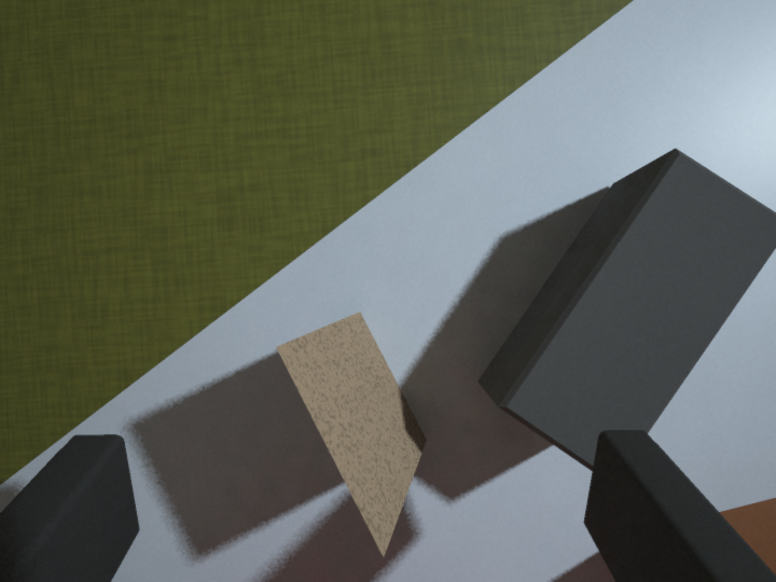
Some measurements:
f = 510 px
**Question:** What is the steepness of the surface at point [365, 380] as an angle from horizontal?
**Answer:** 80 deg

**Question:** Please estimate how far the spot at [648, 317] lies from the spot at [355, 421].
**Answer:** 66 millimeters

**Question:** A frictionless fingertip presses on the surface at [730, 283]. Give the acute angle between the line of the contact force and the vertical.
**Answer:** 0 deg

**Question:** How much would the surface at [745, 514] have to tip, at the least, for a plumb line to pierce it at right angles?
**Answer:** 90 deg

